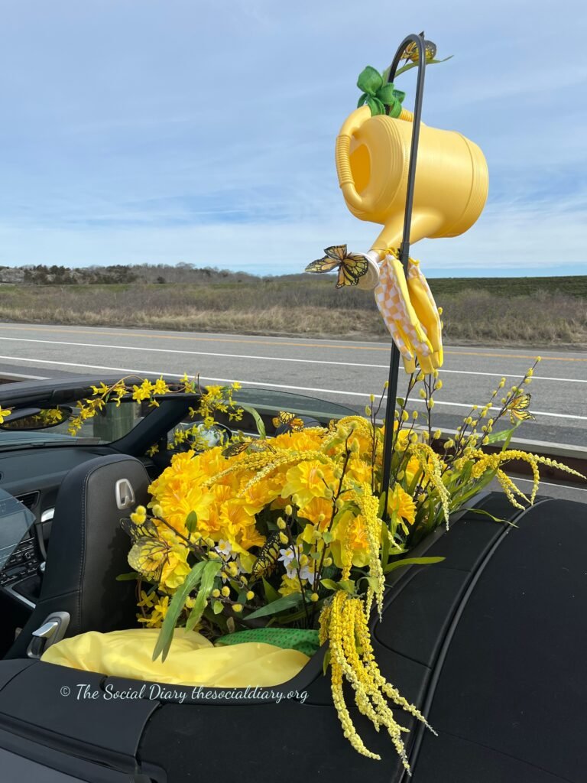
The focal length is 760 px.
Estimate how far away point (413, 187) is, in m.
1.42
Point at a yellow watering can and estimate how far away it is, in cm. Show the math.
Pixel: (389, 180)
Endpoints: (335, 148), (480, 212)
Apparent size = sqrt((480 - 335)^2 + (212 - 148)^2) = 158 px
Real size: about 30.7 cm
Depth = focal length * real size / apparent size = 760 * 30.7 / 158 = 147.7 cm
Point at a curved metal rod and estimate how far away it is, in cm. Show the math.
Pixel: (404, 254)
Endpoints: (385, 516), (416, 38)
Apparent size = sqrt((416 - 385)^2 + (516 - 38)^2) = 479 px
Real size: about 93.0 cm
Depth = focal length * real size / apparent size = 760 * 93.0 / 479 = 147.6 cm
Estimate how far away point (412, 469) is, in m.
1.71
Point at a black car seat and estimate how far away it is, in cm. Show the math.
Pixel: (87, 555)
Endpoints: (38, 657), (120, 455)
Apparent size = sqrt((120 - 38)^2 + (657 - 455)^2) = 218 px
Real size: about 48.7 cm
Depth = focal length * real size / apparent size = 760 * 48.7 / 218 = 169.8 cm
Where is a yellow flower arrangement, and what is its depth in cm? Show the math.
Pixel: (306, 525)
Endpoints: (138, 573), (557, 462)
Apparent size = sqrt((557 - 138)^2 + (573 - 462)^2) = 433 px
Real size: about 85.2 cm
Depth = focal length * real size / apparent size = 760 * 85.2 / 433 = 149.5 cm
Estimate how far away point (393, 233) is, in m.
1.49
